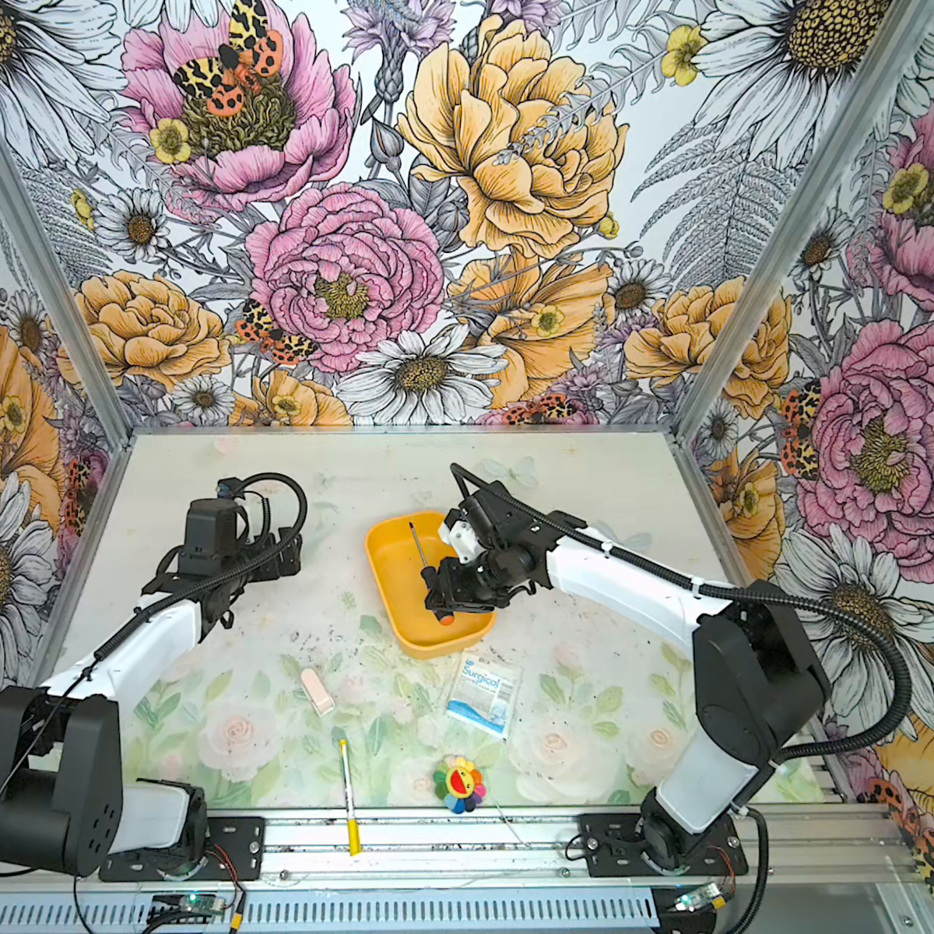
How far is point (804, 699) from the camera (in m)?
0.483
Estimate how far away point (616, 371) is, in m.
1.177
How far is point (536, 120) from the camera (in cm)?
83.7
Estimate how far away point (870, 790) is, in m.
0.816
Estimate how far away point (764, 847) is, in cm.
70.2
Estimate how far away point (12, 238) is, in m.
0.910
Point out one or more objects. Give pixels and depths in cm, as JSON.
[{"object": "aluminium front rail", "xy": [525, 875], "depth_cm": 74.0}, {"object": "yellow white pen", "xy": [354, 831], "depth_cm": 76.6}, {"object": "rainbow flower toy", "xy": [457, 781], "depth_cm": 79.3}, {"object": "pink eraser", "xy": [317, 693], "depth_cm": 85.7}, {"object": "white blue packet", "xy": [484, 694], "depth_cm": 87.8}]
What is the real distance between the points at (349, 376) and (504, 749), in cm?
72.2
